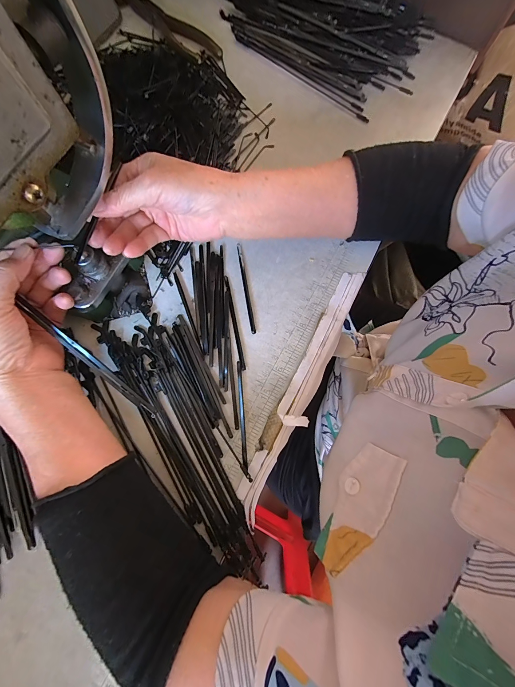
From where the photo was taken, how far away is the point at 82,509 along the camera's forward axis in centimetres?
18.2

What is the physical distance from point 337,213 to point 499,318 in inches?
5.88

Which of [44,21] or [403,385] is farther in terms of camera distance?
[403,385]

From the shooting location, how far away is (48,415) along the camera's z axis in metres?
0.205

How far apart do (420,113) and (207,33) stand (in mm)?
283

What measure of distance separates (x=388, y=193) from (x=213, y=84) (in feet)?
0.877

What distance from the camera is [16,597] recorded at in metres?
0.237

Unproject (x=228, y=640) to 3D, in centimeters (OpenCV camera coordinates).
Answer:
(-1.6, 15.9, 15.1)

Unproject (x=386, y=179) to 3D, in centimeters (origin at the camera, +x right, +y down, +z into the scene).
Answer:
(11.1, -14.2, 24.5)

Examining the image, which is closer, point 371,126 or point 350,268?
point 350,268

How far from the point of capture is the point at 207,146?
317 millimetres

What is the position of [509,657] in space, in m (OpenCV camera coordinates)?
(0.098, 0.122, 0.110)

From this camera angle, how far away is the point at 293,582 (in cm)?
62.0

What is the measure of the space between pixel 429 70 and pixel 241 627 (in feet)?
1.903

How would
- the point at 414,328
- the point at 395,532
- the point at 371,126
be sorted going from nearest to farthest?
the point at 395,532, the point at 414,328, the point at 371,126

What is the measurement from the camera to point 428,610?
14.4cm

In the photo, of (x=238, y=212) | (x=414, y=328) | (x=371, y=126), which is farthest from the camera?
(x=371, y=126)

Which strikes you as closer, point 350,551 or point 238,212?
point 350,551

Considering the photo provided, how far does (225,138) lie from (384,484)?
0.380 metres

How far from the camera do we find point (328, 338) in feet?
0.916

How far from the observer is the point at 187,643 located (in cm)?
16.0

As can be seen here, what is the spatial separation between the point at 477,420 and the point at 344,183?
8.21 inches

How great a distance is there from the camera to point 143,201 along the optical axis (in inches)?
8.84
